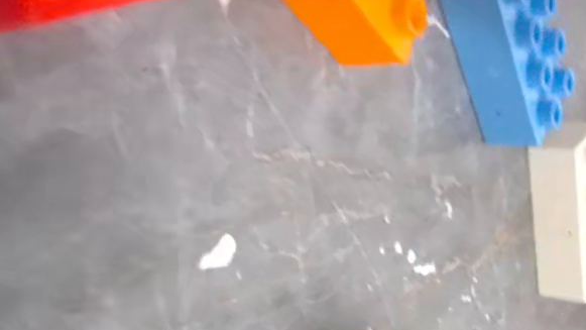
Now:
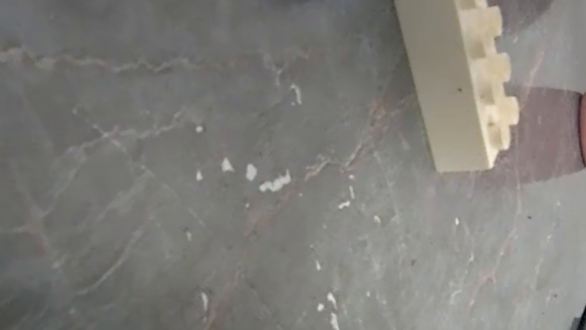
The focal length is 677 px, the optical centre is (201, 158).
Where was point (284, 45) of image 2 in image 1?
[446, 175]
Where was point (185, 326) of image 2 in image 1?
out of view
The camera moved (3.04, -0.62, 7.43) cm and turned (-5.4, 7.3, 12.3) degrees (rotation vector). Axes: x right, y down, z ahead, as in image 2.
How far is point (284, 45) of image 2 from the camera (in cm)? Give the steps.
Same point in image 1: (446, 175)
Lens distortion: small, but non-square pixels can throw off triangulation
Depth by eye ≈ 16.3 cm
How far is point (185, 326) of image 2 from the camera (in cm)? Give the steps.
Same point in image 1: out of view, so can't triangulate
Depth by eye ≈ 12.8 cm
